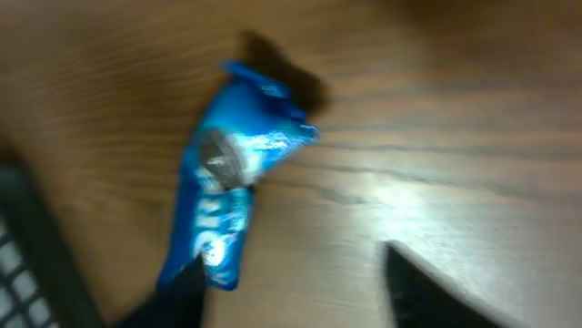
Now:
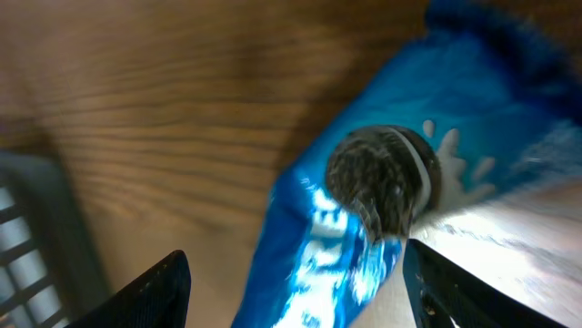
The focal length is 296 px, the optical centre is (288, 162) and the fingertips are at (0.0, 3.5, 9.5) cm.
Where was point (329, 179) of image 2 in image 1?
[201, 159]
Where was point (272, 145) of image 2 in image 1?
[179, 142]
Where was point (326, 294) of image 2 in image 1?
[214, 228]
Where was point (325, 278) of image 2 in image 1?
[212, 219]
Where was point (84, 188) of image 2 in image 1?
[52, 189]
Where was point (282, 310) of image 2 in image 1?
[191, 240]
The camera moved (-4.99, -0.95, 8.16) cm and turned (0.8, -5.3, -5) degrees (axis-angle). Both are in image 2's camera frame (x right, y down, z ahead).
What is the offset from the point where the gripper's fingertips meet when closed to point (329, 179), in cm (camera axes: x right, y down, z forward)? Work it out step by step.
In image 1: (201, 159)
Lens distortion: small
Corrected for the turn = (201, 159) rotated by (-0.8, 5.3, 5) degrees = (230, 157)
Shift in x = 230 − 329 = -99 px
Pixels from centre = 230 − 288 = -58 px
Depth = (focal length × move right − pixels from centre × move ahead) / shift = (296 × (-4.99) − (-58) × 8.16) / (-99) = (-1477.04 − (-473.28)) / (-99) = -1003.76 / (-99) = 10.1 cm
Right of the camera = (x − centre x) × depth / focal length = (329 − 288) × 10.1 / 296 = 1.4 cm
Down from the camera = (y − centre y) × depth / focal length = (179 − 162) × 10.1 / 296 = 0.6 cm
From the fingertips = (right, down, depth) − fingertips = (1.4, 0.6, 10.1) − (0.0, 3.5, 9.5) = (1.4, -2.9, 0.6) cm
Is that point where the fingertips would close? no
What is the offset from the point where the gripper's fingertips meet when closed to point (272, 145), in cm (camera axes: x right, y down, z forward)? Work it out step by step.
In image 1: (179, 142)
Lens distortion: small
Corrected for the turn = (179, 142) rotated by (-0.8, 5.3, 5) degrees = (211, 139)
Shift in x = 211 − 272 = -61 px
Pixels from centre = 211 − 288 = -77 px
Depth = (focal length × move right − pixels from centre × move ahead) / shift = (296 × (-4.99) − (-77) × 8.16) / (-61) = (-1477.04 − (-628.32)) / (-61) = -848.72 / (-61) = 13.9 cm
Right of the camera = (x − centre x) × depth / focal length = (272 − 288) × 13.9 / 296 = -0.8 cm
Down from the camera = (y − centre y) × depth / focal length = (145 − 162) × 13.9 / 296 = -0.8 cm
From the fingertips = (right, down, depth) − fingertips = (-0.8, -0.8, 13.9) − (0.0, 3.5, 9.5) = (-0.8, -4.3, 4.4) cm
Is that point where the fingertips would close? no
